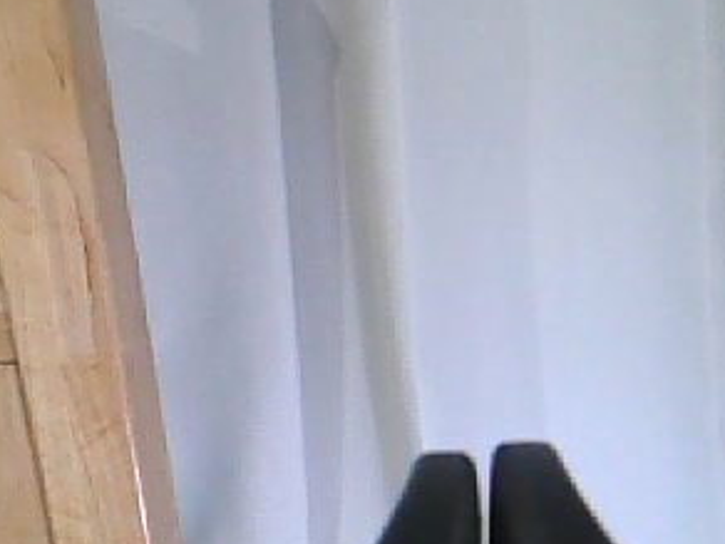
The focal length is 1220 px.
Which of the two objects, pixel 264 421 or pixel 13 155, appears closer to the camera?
pixel 13 155

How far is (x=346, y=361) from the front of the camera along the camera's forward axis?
2.840 ft

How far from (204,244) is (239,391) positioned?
0.11m

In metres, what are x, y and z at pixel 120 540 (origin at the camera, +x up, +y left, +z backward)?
(-0.165, 0.147, -0.786)

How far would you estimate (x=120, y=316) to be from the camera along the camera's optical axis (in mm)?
749

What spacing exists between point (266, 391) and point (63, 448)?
166 mm

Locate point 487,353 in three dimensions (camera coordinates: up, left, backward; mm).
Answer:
(-55, -85, -824)

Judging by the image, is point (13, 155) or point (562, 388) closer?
point (13, 155)

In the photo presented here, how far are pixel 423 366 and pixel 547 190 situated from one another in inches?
5.72

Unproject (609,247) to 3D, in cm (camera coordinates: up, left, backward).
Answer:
(1.6, -16.6, -81.6)

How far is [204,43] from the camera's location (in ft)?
2.73

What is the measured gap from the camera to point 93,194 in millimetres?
717

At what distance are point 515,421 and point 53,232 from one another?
13.02 inches

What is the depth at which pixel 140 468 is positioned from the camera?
2.539ft

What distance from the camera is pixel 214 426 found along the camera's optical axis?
2.929 ft

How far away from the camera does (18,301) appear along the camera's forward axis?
737 mm

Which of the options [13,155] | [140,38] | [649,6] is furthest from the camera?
[140,38]

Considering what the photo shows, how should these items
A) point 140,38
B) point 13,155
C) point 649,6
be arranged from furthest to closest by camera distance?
1. point 140,38
2. point 649,6
3. point 13,155

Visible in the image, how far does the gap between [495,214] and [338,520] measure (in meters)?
0.25

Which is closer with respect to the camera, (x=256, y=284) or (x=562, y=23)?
(x=562, y=23)

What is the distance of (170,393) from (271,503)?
0.352 ft

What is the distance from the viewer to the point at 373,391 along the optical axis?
0.84 m

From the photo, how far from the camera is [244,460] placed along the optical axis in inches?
35.30
